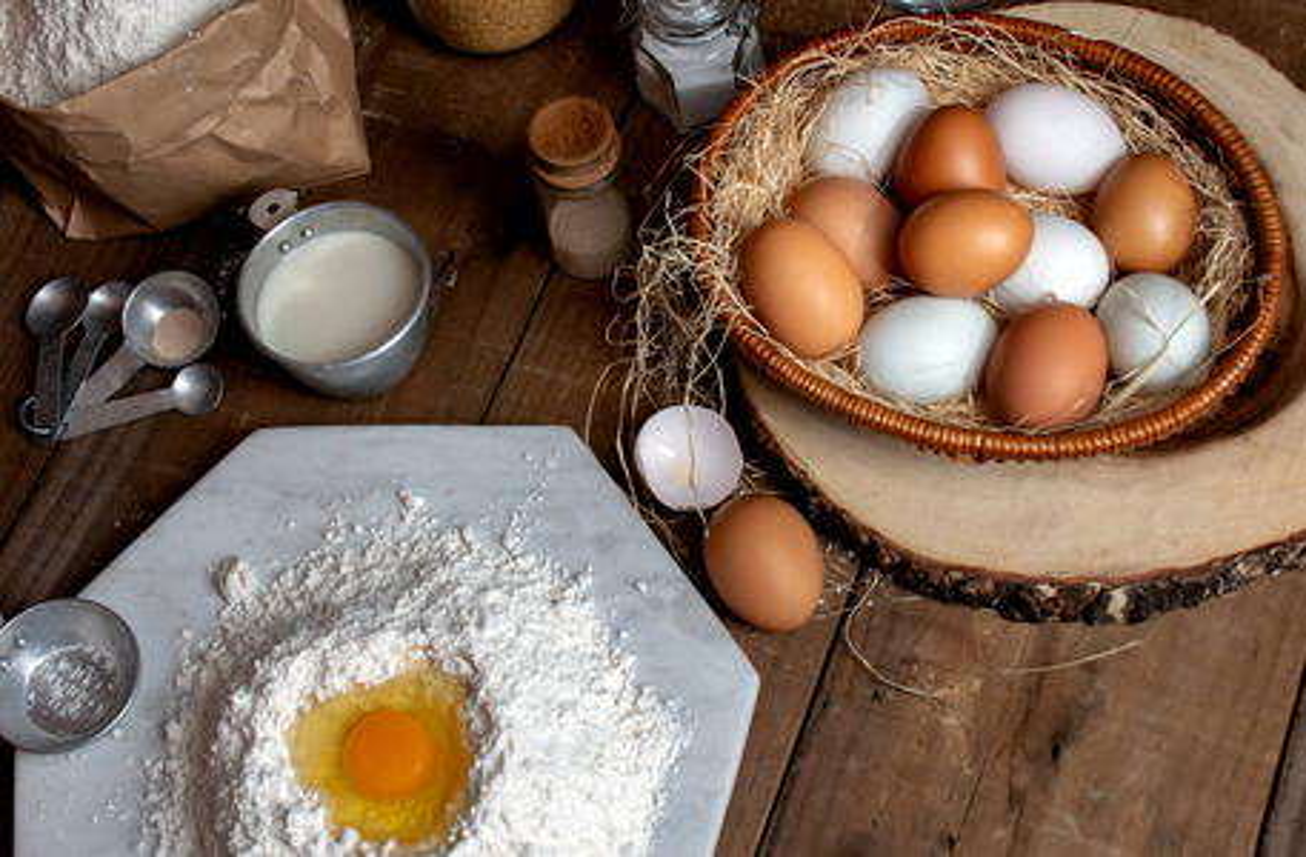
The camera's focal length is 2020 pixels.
Planning a pinch grasp on the measuring spoon set: how wide is it in metres? 0.068
Tell me the width of the wicker basket in the real world. Use metres. 0.230
Measure the width of the brown egg at (x=801, y=287) from the image. Use metres. 0.041
Which of the two, the wicker basket or the metal measuring spoon at (x=175, y=395), is further from the camera? metal measuring spoon
Compute the depth of the measuring spoon set in camera coordinates. Use metres. 0.896
The white egg at (x=927, y=347) — how wide is it in reality in metres? 0.043
